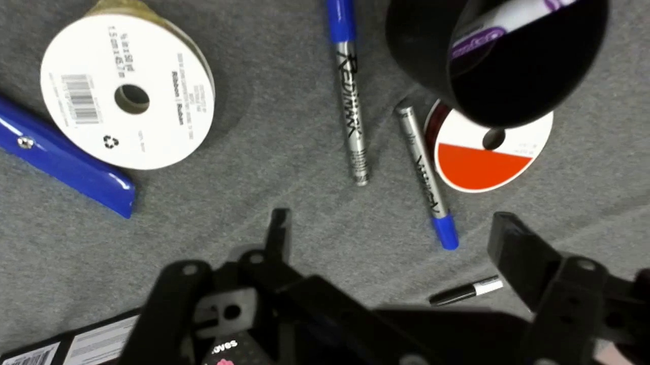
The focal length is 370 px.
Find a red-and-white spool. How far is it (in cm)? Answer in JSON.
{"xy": [477, 165], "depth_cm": 32.5}
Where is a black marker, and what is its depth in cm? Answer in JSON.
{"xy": [454, 295], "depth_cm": 43.6}
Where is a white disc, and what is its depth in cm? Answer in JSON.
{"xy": [158, 109], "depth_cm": 25.0}
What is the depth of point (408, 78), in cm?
29.7
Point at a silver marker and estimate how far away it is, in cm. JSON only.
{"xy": [352, 104], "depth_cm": 28.6}
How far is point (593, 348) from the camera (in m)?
0.07
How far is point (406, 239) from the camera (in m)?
0.39
